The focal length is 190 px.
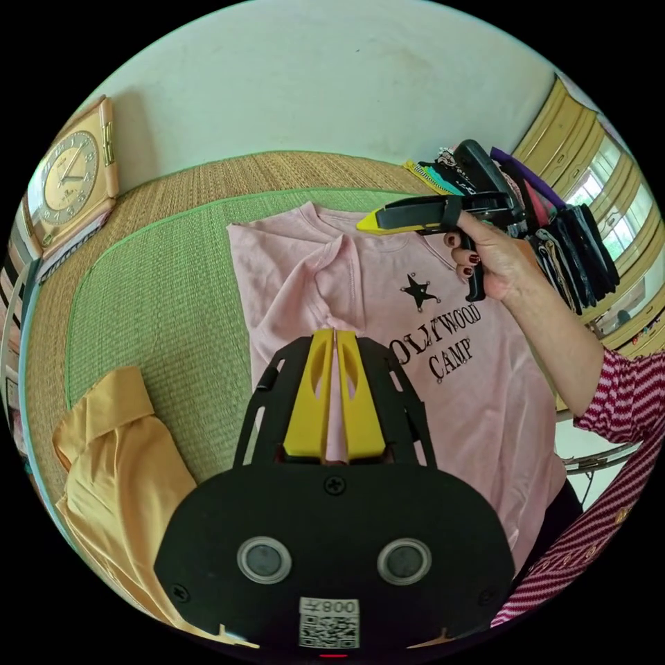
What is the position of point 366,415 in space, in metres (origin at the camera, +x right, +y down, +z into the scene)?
(0.012, 0.030, 0.073)

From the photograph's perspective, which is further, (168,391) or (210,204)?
(210,204)

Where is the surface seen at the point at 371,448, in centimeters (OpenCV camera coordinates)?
(1.3, 3.9, 6.2)

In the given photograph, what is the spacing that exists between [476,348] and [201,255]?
0.41 meters

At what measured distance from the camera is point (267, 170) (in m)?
0.31

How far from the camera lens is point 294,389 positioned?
0.268 ft

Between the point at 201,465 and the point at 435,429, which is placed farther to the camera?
the point at 435,429

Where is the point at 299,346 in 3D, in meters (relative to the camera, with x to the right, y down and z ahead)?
(-0.019, 0.004, 0.106)

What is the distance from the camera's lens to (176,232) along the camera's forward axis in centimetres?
20.6

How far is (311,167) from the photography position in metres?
0.35

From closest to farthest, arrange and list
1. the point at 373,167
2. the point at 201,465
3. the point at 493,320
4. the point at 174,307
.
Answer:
the point at 201,465
the point at 174,307
the point at 493,320
the point at 373,167

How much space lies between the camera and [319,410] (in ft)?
0.24

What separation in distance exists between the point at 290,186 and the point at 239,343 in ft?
1.06

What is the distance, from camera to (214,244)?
212mm

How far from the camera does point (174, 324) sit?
0.16m

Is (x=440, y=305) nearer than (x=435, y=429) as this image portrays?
No

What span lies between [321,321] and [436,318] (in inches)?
6.49

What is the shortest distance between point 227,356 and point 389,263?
0.807ft

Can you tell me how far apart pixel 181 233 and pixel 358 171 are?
454 mm

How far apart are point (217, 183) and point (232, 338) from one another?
1.127 ft

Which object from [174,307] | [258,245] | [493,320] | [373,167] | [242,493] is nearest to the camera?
[242,493]

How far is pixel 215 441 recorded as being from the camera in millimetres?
136

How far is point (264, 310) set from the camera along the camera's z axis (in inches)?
7.50
